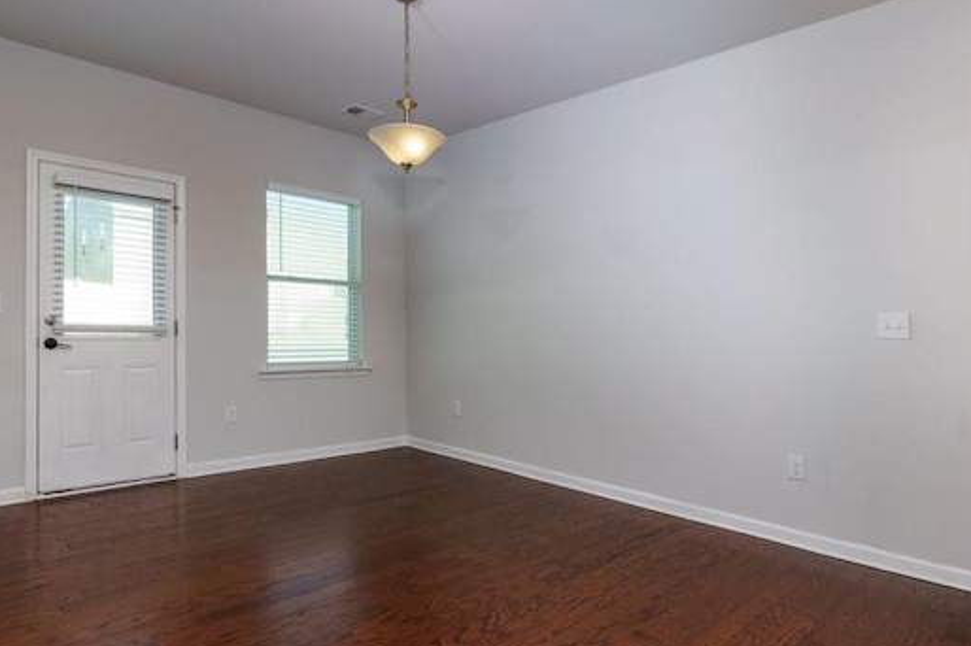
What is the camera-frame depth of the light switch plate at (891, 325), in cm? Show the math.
Edges: (876, 325), (911, 325)
True size across the line of sight ≈ 16.3 cm
Size in pixels = 911 - 876 = 35 px
Focal length ≈ 600 px
Depth = focal length × true size / size in pixels = 600 × 16.3 / 35 = 279.4 cm
